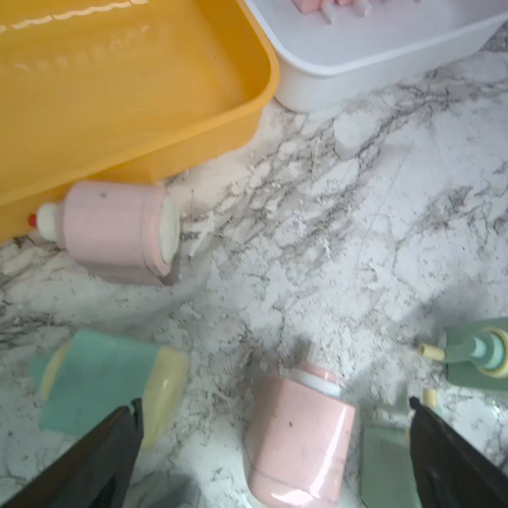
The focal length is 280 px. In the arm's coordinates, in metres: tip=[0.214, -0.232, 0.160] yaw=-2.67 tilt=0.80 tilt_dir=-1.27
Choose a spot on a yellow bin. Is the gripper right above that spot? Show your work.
Yellow bin: pixel (11, 98)
Spot straight below the gripper: (236, 382)
Gap right in the image: about -0.223 m
Gap up in the image: about 0.241 m
Image right, in the arm's axes = (cos(yaw), sin(yaw)) = (cos(-2.67), sin(-2.67)) = (-0.891, -0.454)
Image up, in the arm's axes = (-sin(yaw), cos(yaw)) = (0.454, -0.891)
Move = gap right * image right + gap up * image up = -0.223 * (-0.891, -0.454) + 0.241 * (0.454, -0.891) = (0.308, -0.113) m
Goal = tip + move = (0.214, -0.232) + (0.308, -0.113) = (0.522, -0.345) m
Length of the move = sqrt(0.308^2 + (-0.113)^2) = 0.328 m
Lined up (within 0.02 m)? 0.328 >= 0.02, so no
